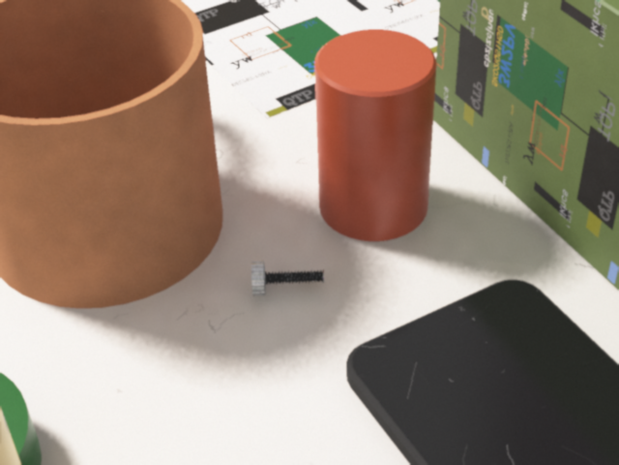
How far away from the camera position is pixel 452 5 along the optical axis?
396 millimetres

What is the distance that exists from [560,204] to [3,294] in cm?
20.3

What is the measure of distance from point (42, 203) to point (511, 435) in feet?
0.535

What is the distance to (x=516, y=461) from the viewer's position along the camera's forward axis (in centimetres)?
30.2

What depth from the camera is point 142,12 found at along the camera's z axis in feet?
1.241

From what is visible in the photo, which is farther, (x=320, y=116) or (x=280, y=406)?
(x=320, y=116)

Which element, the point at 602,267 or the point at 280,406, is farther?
the point at 602,267

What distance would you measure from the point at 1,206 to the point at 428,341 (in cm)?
14.7

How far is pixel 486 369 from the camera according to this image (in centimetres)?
32.8

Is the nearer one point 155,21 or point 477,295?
point 477,295

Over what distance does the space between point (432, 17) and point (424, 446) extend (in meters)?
0.259

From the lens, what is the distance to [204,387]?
33.6cm

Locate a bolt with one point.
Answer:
(278,277)

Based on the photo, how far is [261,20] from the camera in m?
0.506

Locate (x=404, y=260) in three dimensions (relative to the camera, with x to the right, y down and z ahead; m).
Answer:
(0.035, 0.010, 0.378)

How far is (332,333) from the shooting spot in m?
0.352

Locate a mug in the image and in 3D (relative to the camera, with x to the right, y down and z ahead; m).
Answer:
[110,169], at (-0.063, -0.020, 0.327)

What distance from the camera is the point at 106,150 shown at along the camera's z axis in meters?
0.322

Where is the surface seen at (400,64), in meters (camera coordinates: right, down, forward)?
(0.031, -0.057, 0.353)
